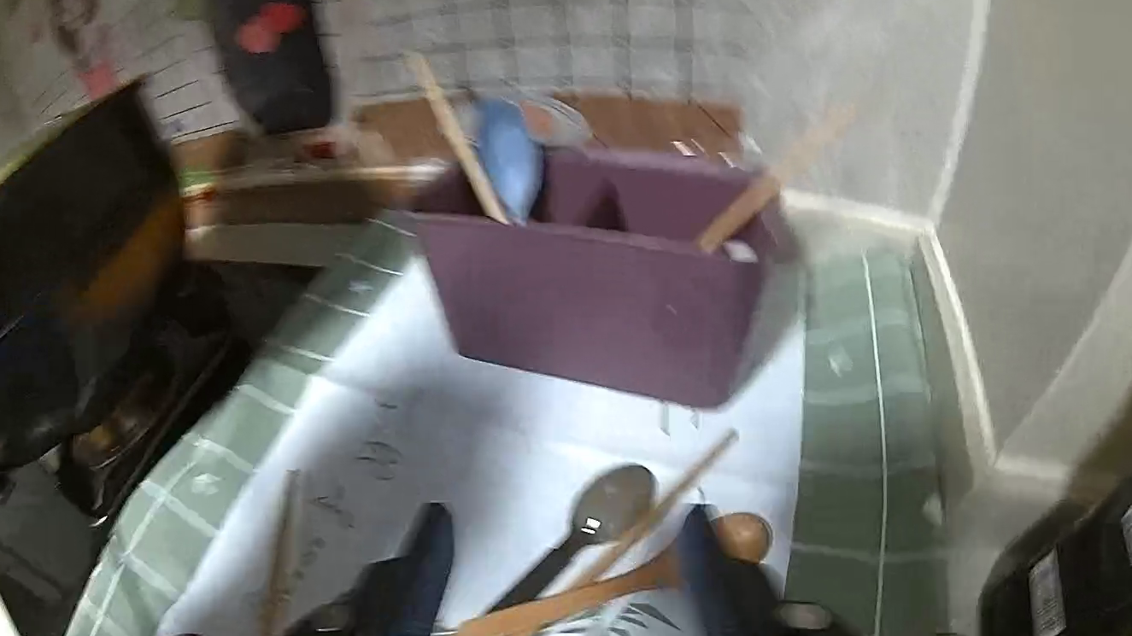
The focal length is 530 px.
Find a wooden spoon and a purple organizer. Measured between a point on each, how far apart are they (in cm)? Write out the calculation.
Wooden spoon: at (522, 618), depth ≈ 21.6 cm
Purple organizer: at (607, 294), depth ≈ 24.4 cm
Gap across the image ≈ 15.1 cm
Depth gap = 24.4 - 21.6 = 2.8 cm
Distance = √(gap across the image² + depth gap²) = √(15.1² + 2.8²) = 15.4 cm
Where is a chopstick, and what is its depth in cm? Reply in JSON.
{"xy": [645, 525], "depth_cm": 23.9}
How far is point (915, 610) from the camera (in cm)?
18.2
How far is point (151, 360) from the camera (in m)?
0.334
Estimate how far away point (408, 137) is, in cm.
38.6
